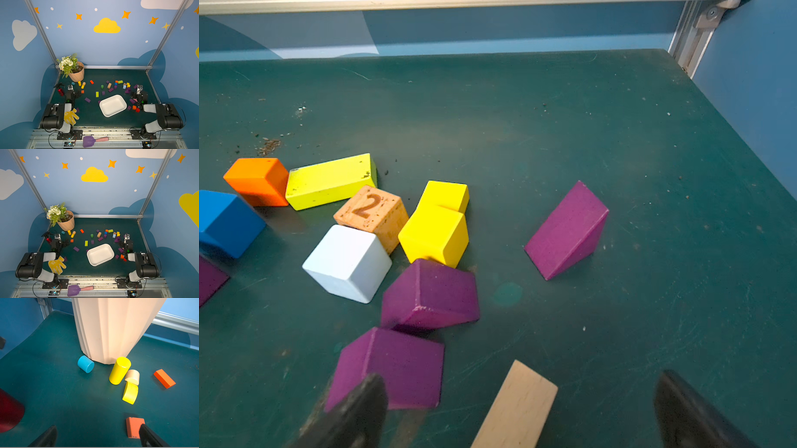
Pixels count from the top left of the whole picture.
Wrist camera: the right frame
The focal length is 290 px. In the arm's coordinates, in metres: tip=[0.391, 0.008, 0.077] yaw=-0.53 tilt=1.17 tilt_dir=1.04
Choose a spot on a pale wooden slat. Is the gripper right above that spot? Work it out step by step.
Pale wooden slat: pixel (502, 431)
Where the gripper would land: (512, 423)
Offset right in the image ≈ -0.004 m
Offset up in the image ≈ -0.003 m
Image right, in the arm's axes = (cos(yaw), sin(yaw)) = (cos(-0.53), sin(-0.53)) = (0.863, -0.506)
Image up, in the arm's axes = (-sin(yaw), cos(yaw)) = (0.506, 0.863)
Move = offset right * image right + offset up * image up = -0.004 * (0.863, -0.506) + (-0.003) * (0.506, 0.863) = (-0.005, -0.001) m
Target = tip + move = (0.391, 0.008) + (-0.005, -0.001) = (0.386, 0.007) m
Distance to move = sqrt((-0.005)^2 + (-0.001)^2) = 0.005 m
Lined up (within 0.02 m)? 0.005 < 0.02, so yes
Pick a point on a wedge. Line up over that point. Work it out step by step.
Wedge: pixel (565, 231)
Where the gripper would land: (512, 423)
Offset right in the image ≈ 0.032 m
Offset up in the image ≈ 0.098 m
Image right, in the arm's axes = (cos(yaw), sin(yaw)) = (cos(-0.53), sin(-0.53)) = (0.863, -0.506)
Image up, in the arm's axes = (-sin(yaw), cos(yaw)) = (0.506, 0.863)
Move = offset right * image right + offset up * image up = 0.032 * (0.863, -0.506) + 0.098 * (0.506, 0.863) = (0.077, 0.068) m
Target = tip + move = (0.391, 0.008) + (0.077, 0.068) = (0.468, 0.076) m
Distance to move = sqrt(0.077^2 + 0.068^2) = 0.103 m
Already lined up (within 0.02 m)? 0.103 >= 0.02, so no
